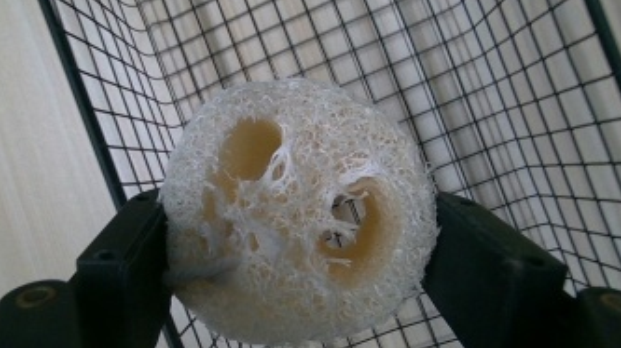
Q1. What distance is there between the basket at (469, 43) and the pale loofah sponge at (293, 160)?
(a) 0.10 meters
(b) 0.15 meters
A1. (b)

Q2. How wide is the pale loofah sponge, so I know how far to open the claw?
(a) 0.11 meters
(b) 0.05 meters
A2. (b)

